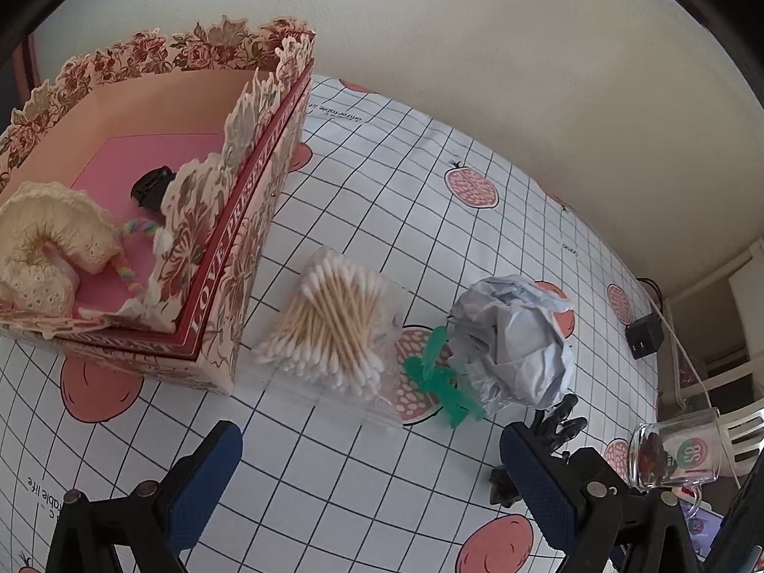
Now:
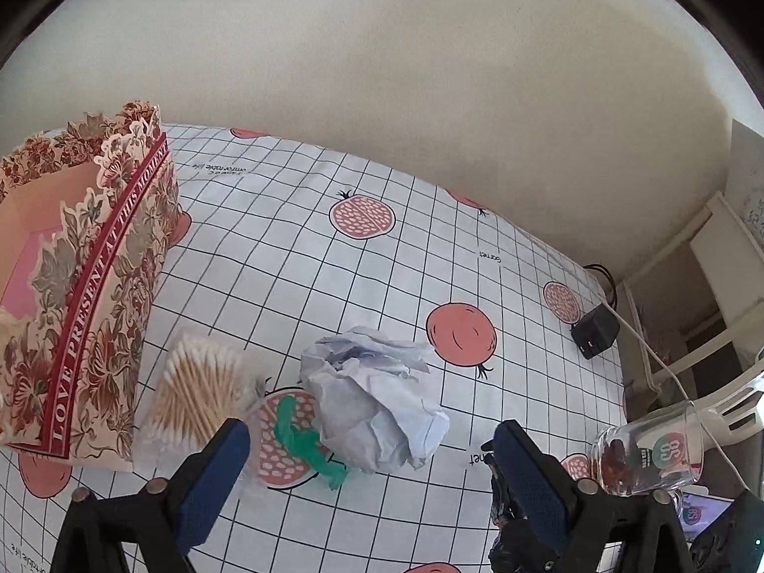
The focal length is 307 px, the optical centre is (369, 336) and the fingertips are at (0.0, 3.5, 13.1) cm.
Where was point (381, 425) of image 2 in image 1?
[550, 356]
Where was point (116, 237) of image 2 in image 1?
[277, 133]
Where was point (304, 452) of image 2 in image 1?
[438, 386]
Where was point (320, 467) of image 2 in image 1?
[448, 404]
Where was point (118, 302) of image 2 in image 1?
[264, 201]
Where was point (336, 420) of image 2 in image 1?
[518, 343]
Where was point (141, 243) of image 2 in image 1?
[284, 152]
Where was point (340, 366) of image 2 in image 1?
[509, 303]
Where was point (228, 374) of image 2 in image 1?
[374, 299]
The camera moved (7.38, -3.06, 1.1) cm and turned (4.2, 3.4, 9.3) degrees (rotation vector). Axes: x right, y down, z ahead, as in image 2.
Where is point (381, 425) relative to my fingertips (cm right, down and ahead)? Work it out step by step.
In image 1: (550, 356)
Lens distortion: too large to triangulate
Estimated depth ≈ 11.9 cm
Right of the camera ≈ 0.5 cm
Down from the camera ≈ 3.6 cm
From the fingertips = (right, down, depth) − fingertips = (0.5, 3.6, 11.9) − (0.0, 3.5, 13.1) = (0.5, 0.1, -1.2) cm
Would closing now pinch that exact spot? yes
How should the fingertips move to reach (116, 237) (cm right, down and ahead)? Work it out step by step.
In image 1: (277, 133)
Lens distortion: too large to triangulate
Estimated depth ≈ 12.6 cm
Right of the camera ≈ -14.8 cm
Down from the camera ≈ -5.8 cm
From the fingertips = (right, down, depth) − fingertips = (-14.8, -5.8, 12.6) − (0.0, 3.5, 13.1) = (-14.8, -9.3, -0.5) cm
Would closing now pinch that exact spot? no
